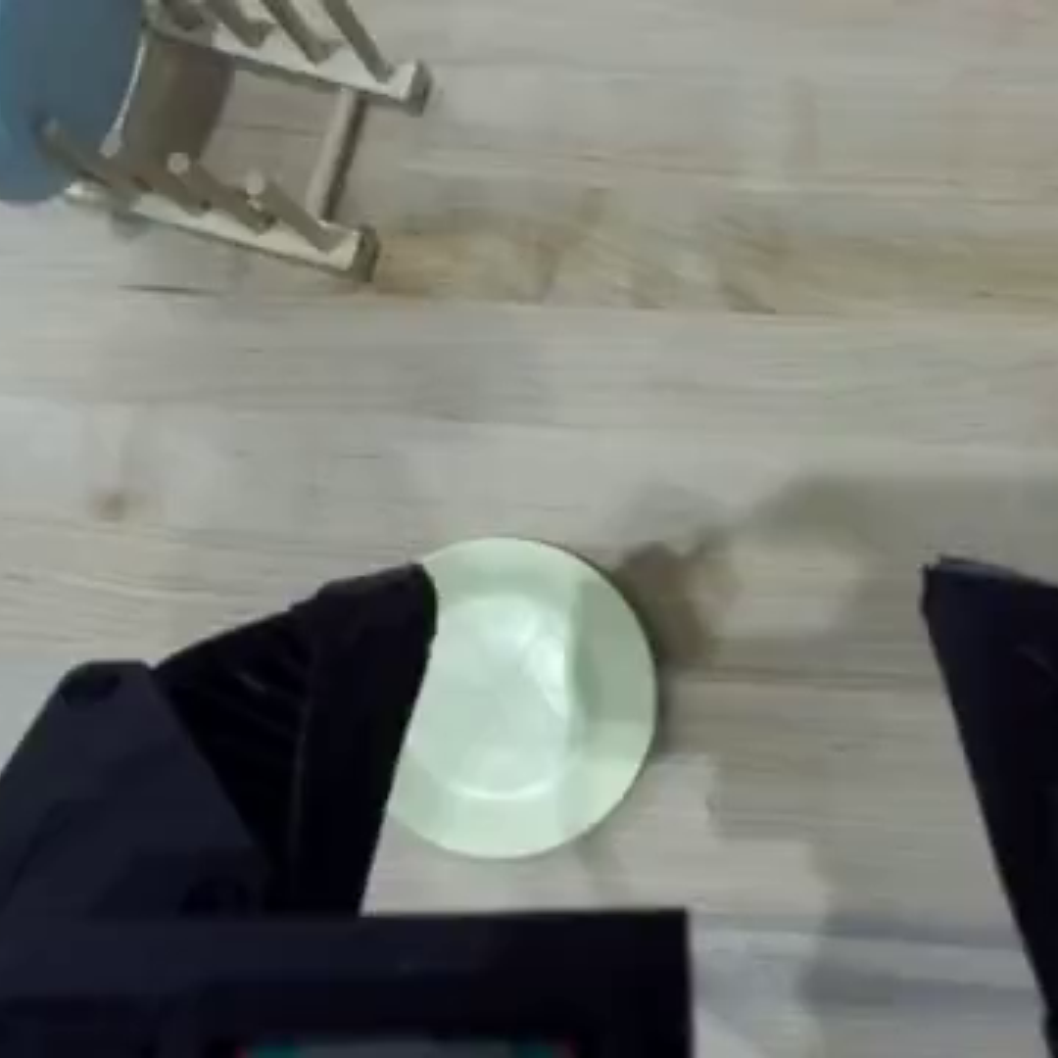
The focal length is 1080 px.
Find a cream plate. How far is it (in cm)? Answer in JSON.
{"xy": [536, 703], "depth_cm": 39.0}
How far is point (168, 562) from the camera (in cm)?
40.6
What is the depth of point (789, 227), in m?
0.401
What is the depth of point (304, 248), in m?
0.395
